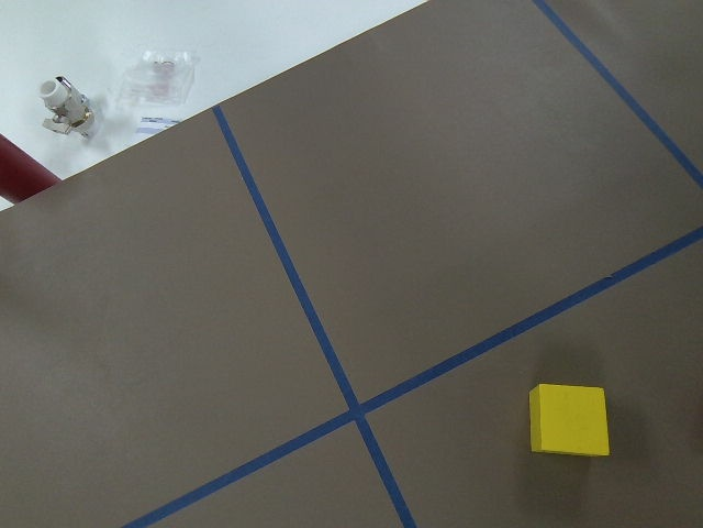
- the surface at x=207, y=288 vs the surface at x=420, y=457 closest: The surface at x=420, y=457.
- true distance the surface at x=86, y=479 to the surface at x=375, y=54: 55.4 cm.
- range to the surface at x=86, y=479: 48.9 cm.
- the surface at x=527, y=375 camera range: 46.3 cm.
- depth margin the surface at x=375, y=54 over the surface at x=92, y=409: 10.2 cm.
